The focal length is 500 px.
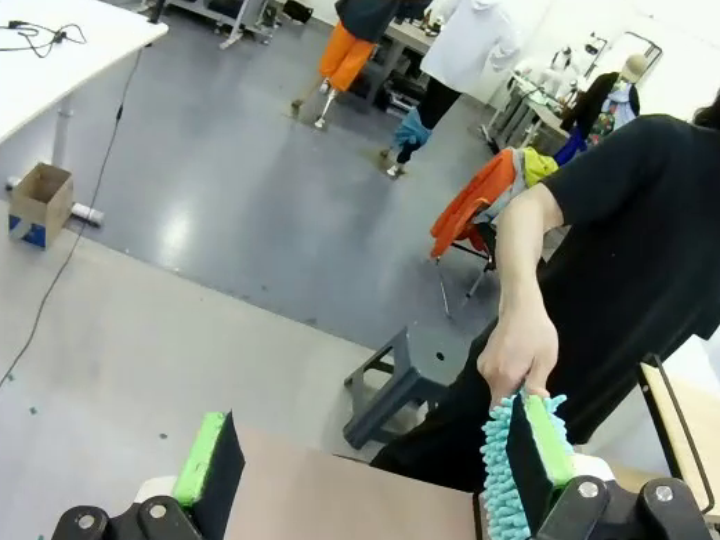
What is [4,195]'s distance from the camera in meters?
1.751

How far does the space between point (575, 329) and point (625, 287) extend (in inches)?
4.51

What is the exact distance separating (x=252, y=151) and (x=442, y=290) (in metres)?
1.382

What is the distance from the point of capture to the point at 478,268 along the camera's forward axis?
121.09 inches

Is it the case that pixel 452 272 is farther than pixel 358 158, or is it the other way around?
pixel 358 158

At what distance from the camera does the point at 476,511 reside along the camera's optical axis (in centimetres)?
67.5

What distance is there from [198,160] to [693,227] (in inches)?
95.18

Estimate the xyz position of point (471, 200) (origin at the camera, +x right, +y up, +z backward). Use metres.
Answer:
(0.573, 0.354, -2.487)

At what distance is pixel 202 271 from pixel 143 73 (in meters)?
1.883

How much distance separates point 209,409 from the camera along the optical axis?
156.9cm

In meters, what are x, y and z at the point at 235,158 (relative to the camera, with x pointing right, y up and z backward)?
(-0.710, 0.645, -2.747)

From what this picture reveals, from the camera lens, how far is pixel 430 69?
119.34 inches

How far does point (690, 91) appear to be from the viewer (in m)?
3.319

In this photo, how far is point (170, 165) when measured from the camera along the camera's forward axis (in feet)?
7.980

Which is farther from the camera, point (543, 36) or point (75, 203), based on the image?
point (543, 36)

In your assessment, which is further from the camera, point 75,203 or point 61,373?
point 75,203

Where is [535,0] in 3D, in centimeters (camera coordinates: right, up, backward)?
(198.3, 302.2, -480.6)

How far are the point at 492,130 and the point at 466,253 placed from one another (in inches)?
99.72

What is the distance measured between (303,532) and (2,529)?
3.459ft

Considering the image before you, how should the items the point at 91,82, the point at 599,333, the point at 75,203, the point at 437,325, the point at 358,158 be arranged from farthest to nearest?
the point at 358,158, the point at 91,82, the point at 437,325, the point at 75,203, the point at 599,333

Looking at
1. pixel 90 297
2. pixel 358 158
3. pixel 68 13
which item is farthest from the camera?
pixel 358 158

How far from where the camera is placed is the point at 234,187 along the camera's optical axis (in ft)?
8.314

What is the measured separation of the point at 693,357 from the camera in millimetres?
1578
